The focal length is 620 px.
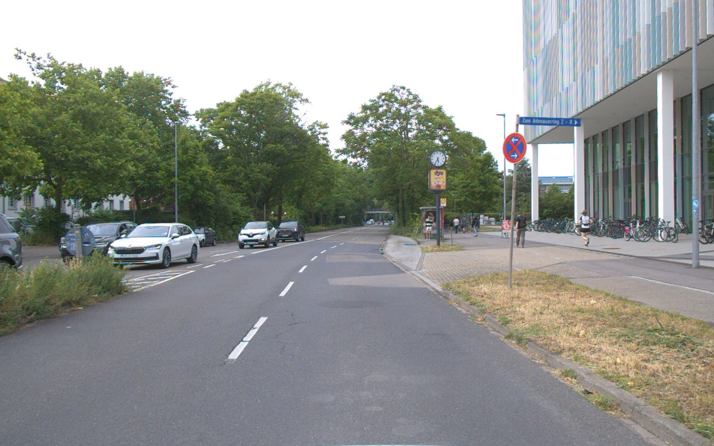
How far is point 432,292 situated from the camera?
47.3 ft

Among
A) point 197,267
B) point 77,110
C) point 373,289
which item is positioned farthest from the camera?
point 77,110

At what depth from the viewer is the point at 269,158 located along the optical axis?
6487 cm

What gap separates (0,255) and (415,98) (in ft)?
203

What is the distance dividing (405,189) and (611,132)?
24444 millimetres

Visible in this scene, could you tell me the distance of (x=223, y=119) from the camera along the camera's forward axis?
6262cm

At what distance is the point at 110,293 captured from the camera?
1234cm

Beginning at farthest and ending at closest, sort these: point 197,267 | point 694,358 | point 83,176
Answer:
point 83,176 → point 197,267 → point 694,358

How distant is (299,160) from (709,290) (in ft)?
206

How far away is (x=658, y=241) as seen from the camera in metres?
30.6

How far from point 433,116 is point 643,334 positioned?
219ft

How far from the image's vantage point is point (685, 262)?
18.4 metres

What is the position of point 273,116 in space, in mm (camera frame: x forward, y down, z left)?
(64014, -10597, 8676)

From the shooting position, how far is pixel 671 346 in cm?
678

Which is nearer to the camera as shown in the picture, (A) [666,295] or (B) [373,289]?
(A) [666,295]

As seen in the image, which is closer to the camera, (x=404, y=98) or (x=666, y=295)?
(x=666, y=295)

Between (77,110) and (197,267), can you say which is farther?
(77,110)

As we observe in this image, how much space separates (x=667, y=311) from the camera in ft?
30.8

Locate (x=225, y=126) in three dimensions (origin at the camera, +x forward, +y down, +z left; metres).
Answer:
(61.52, -9.21, 13.09)

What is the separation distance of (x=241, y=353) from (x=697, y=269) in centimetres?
1338

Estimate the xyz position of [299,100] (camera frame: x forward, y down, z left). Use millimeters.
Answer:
(77127, -14627, 7241)

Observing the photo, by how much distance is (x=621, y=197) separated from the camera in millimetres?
46683

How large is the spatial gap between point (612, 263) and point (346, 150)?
52578mm
